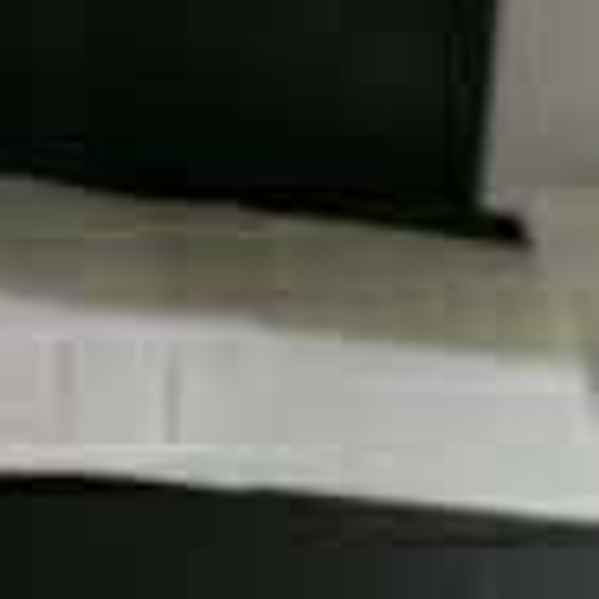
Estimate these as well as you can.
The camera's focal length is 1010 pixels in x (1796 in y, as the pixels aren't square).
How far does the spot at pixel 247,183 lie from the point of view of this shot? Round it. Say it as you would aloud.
twenty-two centimetres
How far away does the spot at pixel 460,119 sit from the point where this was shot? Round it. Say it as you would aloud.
twenty-two centimetres
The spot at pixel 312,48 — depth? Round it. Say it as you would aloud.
twenty-one centimetres
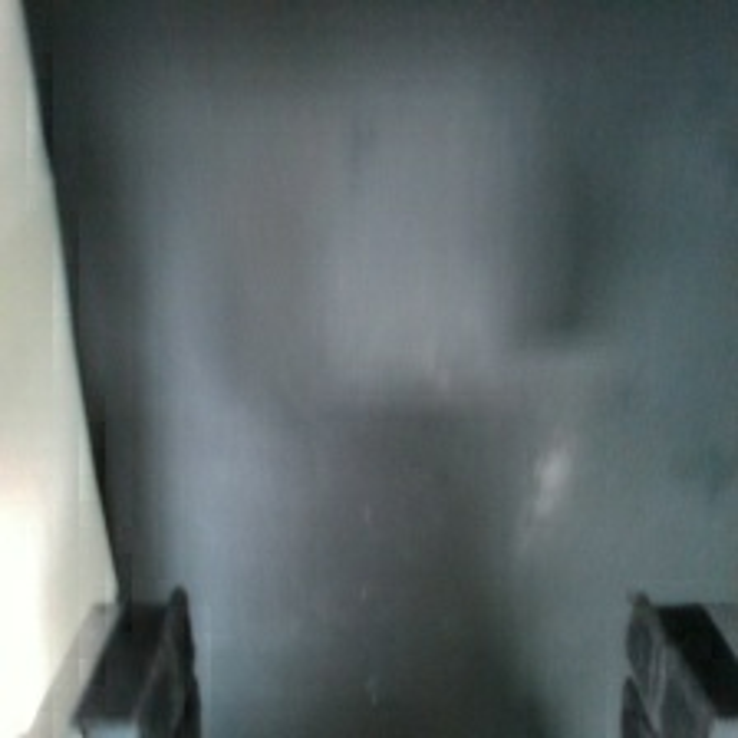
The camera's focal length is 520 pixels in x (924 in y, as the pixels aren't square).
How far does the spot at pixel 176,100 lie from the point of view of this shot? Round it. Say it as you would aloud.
nine centimetres
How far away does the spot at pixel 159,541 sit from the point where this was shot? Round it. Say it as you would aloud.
eleven centimetres
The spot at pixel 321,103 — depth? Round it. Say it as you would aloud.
nine centimetres
